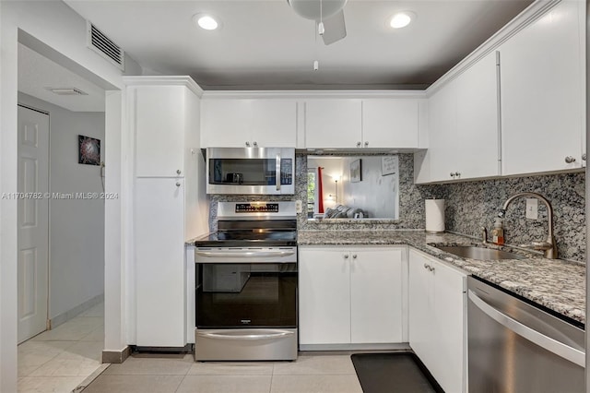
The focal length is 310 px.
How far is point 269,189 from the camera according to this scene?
275cm

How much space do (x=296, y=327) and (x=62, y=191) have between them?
8.91 ft

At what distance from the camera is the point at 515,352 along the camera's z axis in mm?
1233

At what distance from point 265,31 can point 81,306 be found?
3.39 m

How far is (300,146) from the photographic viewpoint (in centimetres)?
270

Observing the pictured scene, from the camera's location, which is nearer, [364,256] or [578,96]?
[578,96]

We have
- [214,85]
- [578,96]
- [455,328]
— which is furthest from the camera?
[214,85]

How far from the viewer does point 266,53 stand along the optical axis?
241 centimetres

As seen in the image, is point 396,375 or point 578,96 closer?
point 578,96

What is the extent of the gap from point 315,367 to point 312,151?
182cm

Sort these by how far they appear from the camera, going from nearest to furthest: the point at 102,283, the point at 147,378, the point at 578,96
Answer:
the point at 578,96 < the point at 147,378 < the point at 102,283

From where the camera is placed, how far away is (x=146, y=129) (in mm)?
2389

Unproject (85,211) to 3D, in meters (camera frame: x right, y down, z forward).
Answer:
(-2.35, 0.17, 3.45)

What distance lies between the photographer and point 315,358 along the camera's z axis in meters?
2.39

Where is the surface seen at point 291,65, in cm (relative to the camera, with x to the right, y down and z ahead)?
(-3, -111, 261)

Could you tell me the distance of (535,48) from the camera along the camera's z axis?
1.47 meters

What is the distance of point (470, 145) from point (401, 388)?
166 cm

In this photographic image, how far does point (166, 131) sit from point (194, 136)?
25cm

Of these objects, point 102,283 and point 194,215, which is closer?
point 194,215

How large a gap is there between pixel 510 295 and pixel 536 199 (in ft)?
3.21

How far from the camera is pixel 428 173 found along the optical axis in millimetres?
2693

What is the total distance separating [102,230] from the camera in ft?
12.0

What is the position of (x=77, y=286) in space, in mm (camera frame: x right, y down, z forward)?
(-2342, 970, 3322)
